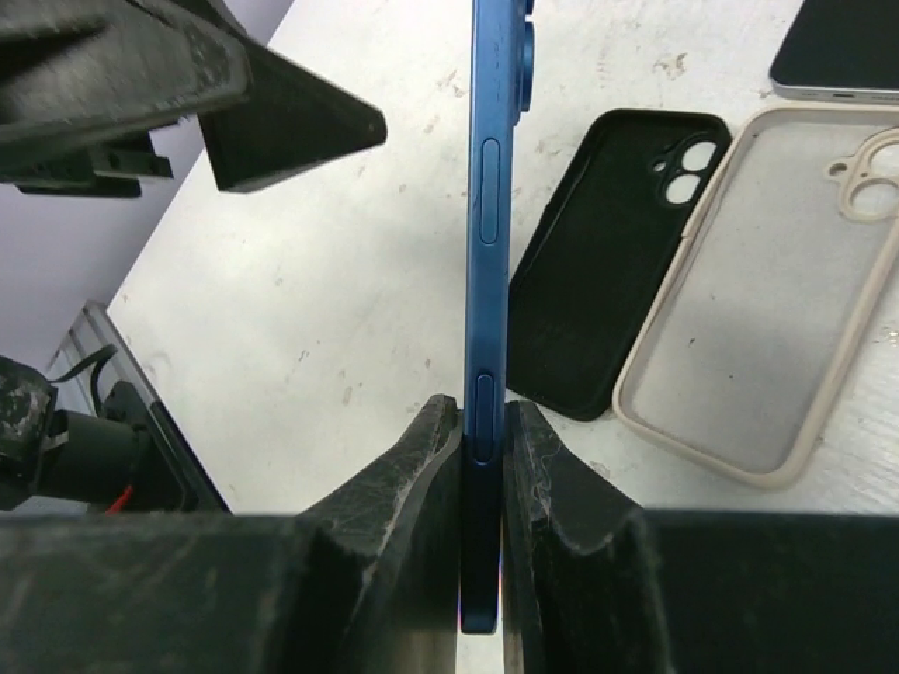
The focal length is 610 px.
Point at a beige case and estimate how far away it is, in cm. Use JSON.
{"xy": [745, 347], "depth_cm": 23.5}
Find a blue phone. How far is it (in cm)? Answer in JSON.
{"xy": [504, 41], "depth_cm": 10.1}
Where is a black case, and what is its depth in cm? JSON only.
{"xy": [604, 245], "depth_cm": 29.1}
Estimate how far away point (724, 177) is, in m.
0.26
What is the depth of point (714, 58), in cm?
29.8
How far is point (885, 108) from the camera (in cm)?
23.0
